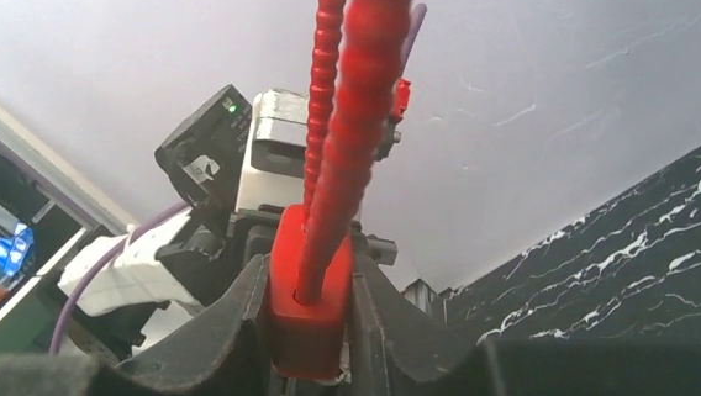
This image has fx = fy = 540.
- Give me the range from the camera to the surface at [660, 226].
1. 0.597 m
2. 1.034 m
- 1
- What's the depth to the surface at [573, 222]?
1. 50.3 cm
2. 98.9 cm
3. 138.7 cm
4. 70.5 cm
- 4
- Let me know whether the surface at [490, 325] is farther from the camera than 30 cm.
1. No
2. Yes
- 2
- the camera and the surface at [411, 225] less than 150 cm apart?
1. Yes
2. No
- 1
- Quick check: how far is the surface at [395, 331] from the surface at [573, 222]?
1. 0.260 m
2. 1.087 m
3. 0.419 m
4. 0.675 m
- 4
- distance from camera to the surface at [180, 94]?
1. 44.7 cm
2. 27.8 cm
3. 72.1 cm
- 3
